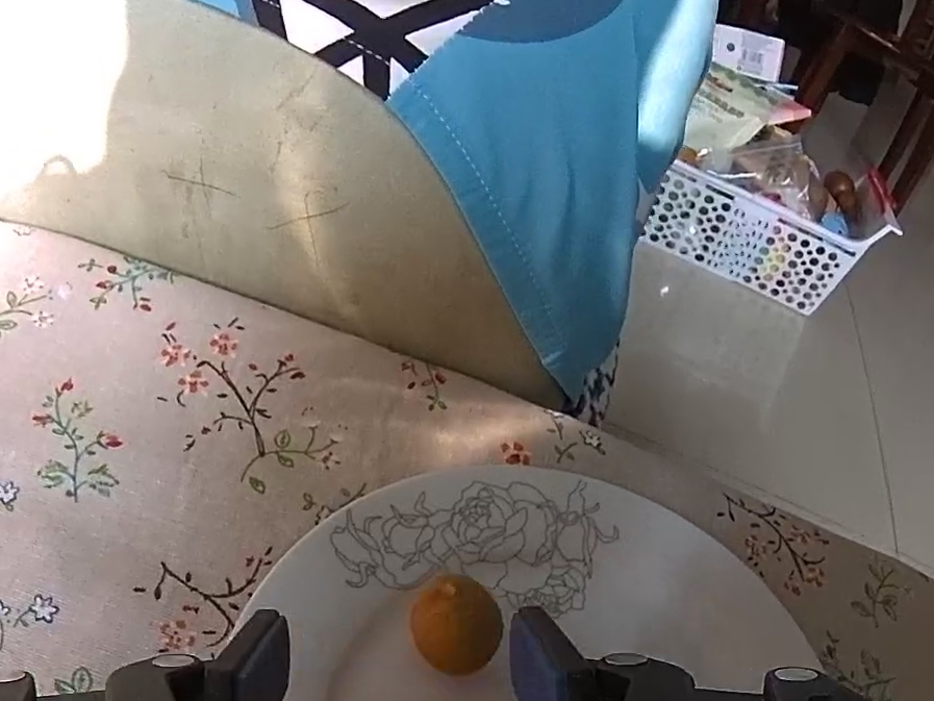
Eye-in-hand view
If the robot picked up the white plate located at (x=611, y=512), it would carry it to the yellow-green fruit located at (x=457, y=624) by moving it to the left in the frame.
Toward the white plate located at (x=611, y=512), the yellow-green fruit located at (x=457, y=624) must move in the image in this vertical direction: up.
